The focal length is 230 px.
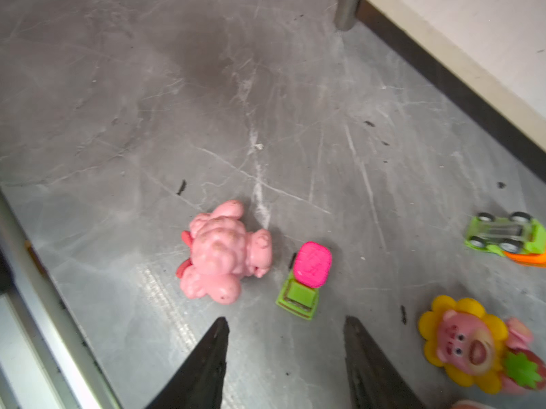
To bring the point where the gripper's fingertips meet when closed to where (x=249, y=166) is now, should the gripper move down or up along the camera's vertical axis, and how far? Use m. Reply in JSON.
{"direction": "up", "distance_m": 0.082}

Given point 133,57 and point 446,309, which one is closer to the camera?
point 446,309

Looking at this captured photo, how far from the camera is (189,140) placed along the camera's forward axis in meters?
0.227

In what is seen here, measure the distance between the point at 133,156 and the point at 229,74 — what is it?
0.125 m

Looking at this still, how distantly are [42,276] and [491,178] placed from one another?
16.22 inches

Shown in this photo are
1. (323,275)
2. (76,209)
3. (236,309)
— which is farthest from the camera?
(76,209)

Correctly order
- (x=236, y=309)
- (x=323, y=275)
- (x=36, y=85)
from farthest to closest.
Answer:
(x=36, y=85), (x=236, y=309), (x=323, y=275)

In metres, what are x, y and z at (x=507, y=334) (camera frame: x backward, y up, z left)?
(-0.153, -0.085, -0.164)

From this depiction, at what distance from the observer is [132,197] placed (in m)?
0.213

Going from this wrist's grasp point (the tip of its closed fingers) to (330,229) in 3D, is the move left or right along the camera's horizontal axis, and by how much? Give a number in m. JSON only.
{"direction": "right", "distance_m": 0.047}

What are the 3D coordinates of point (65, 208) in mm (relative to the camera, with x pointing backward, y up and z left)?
(-210, -3, 179)

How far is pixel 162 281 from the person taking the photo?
0.640 feet

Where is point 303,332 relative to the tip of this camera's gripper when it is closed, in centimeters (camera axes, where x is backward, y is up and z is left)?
(-8.9, -4.8, -2.0)

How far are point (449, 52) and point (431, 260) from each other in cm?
16.8

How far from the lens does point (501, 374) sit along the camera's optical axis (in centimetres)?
15.0

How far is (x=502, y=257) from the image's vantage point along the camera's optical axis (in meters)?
0.199

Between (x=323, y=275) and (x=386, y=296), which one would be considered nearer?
(x=323, y=275)

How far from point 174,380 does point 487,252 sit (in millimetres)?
259

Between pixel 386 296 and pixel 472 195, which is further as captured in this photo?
pixel 472 195

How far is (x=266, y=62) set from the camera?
0.252 meters

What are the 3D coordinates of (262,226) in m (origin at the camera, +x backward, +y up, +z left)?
(-0.207, -0.018, 0.009)

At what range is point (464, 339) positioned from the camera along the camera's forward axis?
158 millimetres

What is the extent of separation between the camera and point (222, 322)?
91mm

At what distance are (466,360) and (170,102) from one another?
32.3 cm

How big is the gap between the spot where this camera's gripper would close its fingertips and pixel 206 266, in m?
0.081

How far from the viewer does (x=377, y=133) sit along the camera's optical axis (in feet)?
0.753

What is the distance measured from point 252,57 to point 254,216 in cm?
17.0
